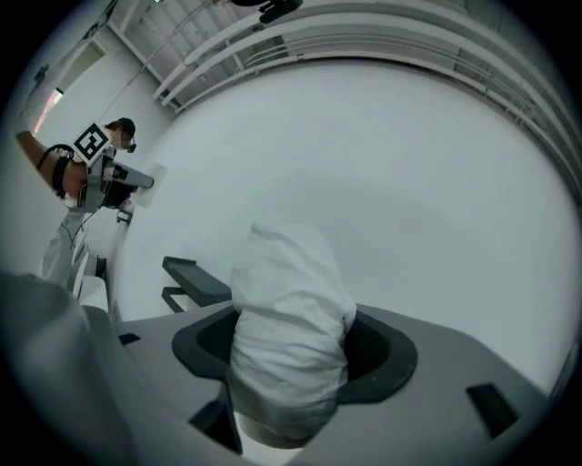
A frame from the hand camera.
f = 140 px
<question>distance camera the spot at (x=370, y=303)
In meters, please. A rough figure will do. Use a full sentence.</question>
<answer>The spot at (x=370, y=303) appears at a camera distance of 0.18 meters.</answer>
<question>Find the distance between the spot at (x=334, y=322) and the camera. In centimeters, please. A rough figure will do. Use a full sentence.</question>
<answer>Along the camera's viewing axis, the spot at (x=334, y=322) is 7 centimeters out.</answer>
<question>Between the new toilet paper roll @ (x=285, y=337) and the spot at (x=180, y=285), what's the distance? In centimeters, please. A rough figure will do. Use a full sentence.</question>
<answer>A string stretched from the new toilet paper roll @ (x=285, y=337) to the spot at (x=180, y=285) would measure 24 centimeters.</answer>
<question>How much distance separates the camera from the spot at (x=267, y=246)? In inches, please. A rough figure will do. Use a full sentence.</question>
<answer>The distance between the lens and the spot at (x=267, y=246) is 4 inches.</answer>
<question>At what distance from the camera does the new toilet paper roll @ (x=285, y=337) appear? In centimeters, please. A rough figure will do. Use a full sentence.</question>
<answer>The range from the camera to the new toilet paper roll @ (x=285, y=337) is 6 centimeters.</answer>
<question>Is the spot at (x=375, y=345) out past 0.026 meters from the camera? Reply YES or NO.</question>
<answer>YES</answer>
